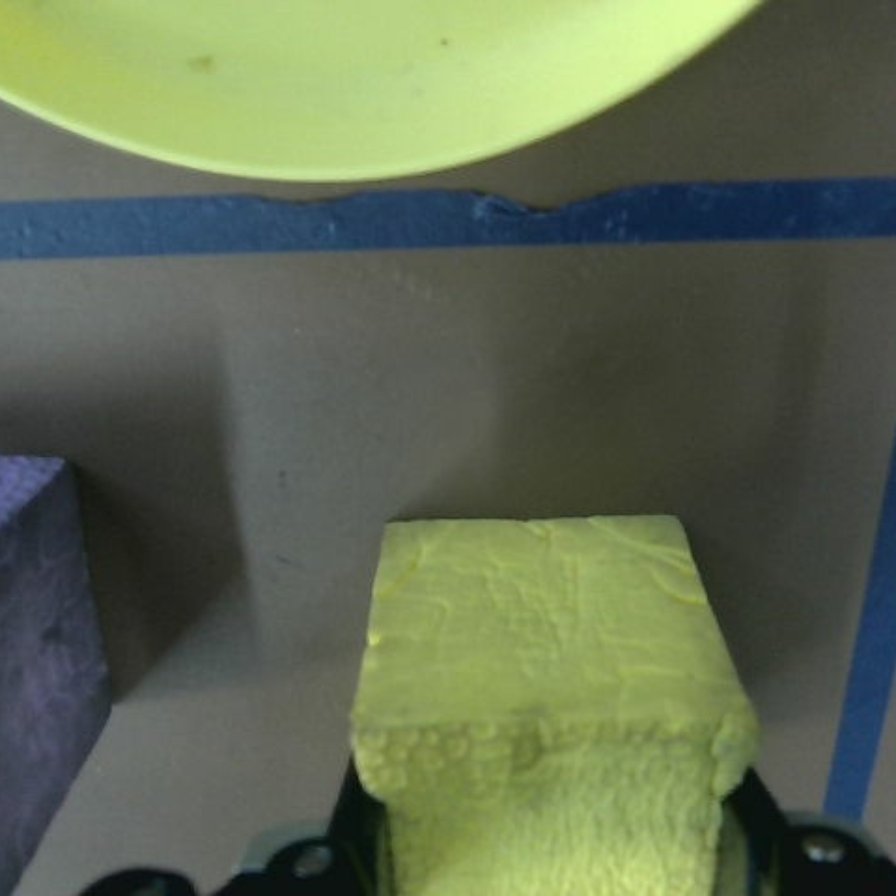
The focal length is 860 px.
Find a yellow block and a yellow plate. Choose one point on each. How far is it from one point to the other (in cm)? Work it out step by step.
Yellow block: pixel (555, 723), depth ≈ 11.8 cm
Yellow plate: pixel (252, 88), depth ≈ 13.2 cm
Offset in the image plane ≈ 10.3 cm
Depth offset = 13.2 - 11.8 = 1.4 cm
Straight-line distance = √(offset in the image plane² + depth offset²) = √(10.3² + 1.4²) = 10.4 cm
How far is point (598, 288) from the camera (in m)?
0.15
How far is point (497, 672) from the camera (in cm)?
12.7
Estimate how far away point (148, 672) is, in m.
0.19
